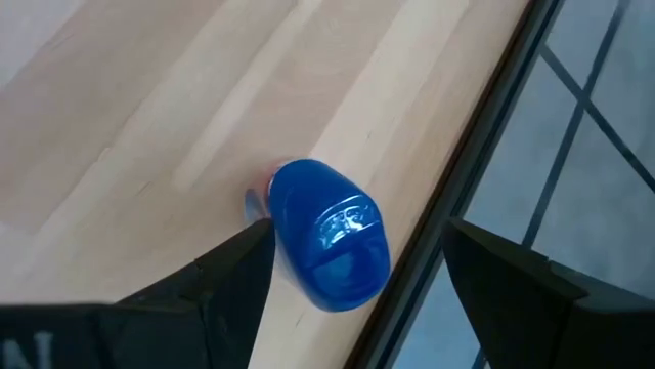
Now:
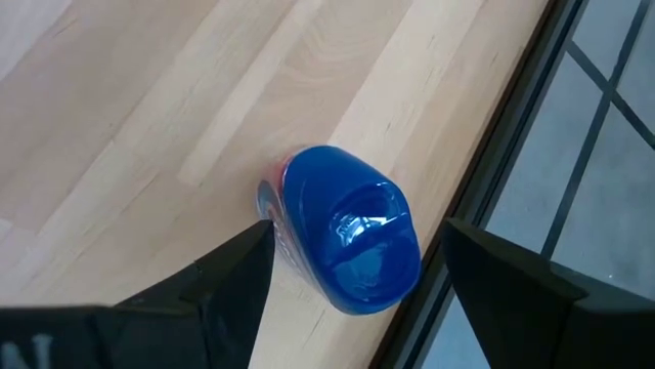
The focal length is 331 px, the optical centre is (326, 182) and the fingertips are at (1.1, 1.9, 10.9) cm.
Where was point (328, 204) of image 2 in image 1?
[309, 213]
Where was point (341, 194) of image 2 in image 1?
[322, 204]
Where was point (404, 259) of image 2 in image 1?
[378, 262]
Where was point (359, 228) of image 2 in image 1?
[338, 233]
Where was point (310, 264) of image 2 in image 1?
[292, 266]
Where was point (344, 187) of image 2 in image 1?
[325, 198]
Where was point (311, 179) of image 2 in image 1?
[295, 190]
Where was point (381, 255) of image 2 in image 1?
[357, 258]
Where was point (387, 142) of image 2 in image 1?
[368, 149]
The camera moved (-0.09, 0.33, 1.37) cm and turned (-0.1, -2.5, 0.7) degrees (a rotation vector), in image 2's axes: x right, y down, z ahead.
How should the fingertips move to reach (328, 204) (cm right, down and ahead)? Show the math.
In image 1: (309, 213)
Lens distortion: small
Without the rotation = (309, 213) rotated by (0.1, 2.5, -0.7) degrees = (324, 212)
Parallax in y = 212 − 204 = 8 px, too small to triangulate
Depth ≈ 11.0 cm
Right of the camera = (x − centre x) × depth ÷ focal length = (328 − 326) × 11.0 ÷ 331 = 0.1 cm
Down from the camera = (y − centre y) × depth ÷ focal length = (204 − 182) × 11.0 ÷ 331 = 0.7 cm
From the fingertips = (right, down, depth) − fingertips = (0.1, 0.7, 11.0) − (1.1, 1.9, 10.9) = (-1.0, -1.2, 0.1) cm
Between the fingers? maybe
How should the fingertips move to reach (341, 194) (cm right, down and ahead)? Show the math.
In image 1: (322, 204)
Lens distortion: small
Without the rotation = (322, 204) rotated by (0.1, 2.5, -0.7) degrees = (337, 203)
Parallax in y = 203 − 194 = 9 px, too small to triangulate
Depth ≈ 10.9 cm
Right of the camera = (x − centre x) × depth ÷ focal length = (341 − 326) × 10.9 ÷ 331 = 0.5 cm
Down from the camera = (y − centre y) × depth ÷ focal length = (194 − 182) × 10.9 ÷ 331 = 0.4 cm
From the fingertips = (right, down, depth) − fingertips = (0.5, 0.4, 10.9) − (1.1, 1.9, 10.9) = (-0.6, -1.5, 0.0) cm
Between the fingers? maybe
